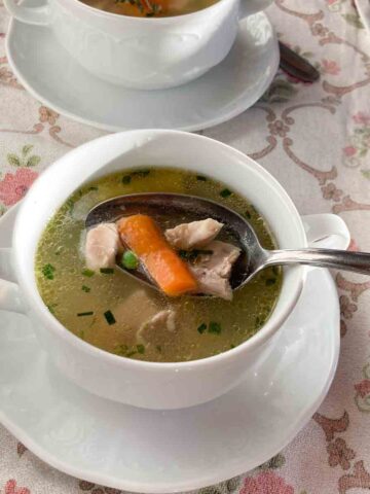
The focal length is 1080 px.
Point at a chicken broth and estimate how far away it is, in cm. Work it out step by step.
Location: (138, 304)
Edge pixels: (37, 250), (269, 312)
Size in pixels = sqrt((269 - 37)**2 + (312 - 250)**2) = 240 px
Actual size ~ 9.9 cm
Distance from the camera = focal length * actual size / size in pixels = 1080 * 9.9 / 240 = 44.5 cm
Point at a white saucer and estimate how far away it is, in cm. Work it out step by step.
Location: (144, 105)
Edge pixels: (16, 76), (269, 82)
Size in pixels = sqrt((269 - 16)**2 + (82 - 76)**2) = 253 px
Actual size ~ 13.7 cm
Distance from the camera = focal length * actual size / size in pixels = 1080 * 13.7 / 253 = 58.5 cm
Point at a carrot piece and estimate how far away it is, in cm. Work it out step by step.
Location: (156, 254)
Edge pixels: (126, 217), (186, 292)
Size in pixels = sqrt((186 - 126)**2 + (292 - 217)**2) = 96 px
Actual size ~ 4.0 cm
Distance from the camera = focal length * actual size / size in pixels = 1080 * 4.0 / 96 = 45.0 cm
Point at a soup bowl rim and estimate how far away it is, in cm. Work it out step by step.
Location: (144, 363)
Edge pixels: (14, 254), (304, 277)
Size in pixels = sqrt((304 - 14)**2 + (277 - 254)**2) = 291 px
Actual size ~ 10.9 cm
Distance from the camera = focal length * actual size / size in pixels = 1080 * 10.9 / 291 = 40.5 cm
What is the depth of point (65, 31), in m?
0.567
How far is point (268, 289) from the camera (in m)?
0.450
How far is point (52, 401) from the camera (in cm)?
43.7
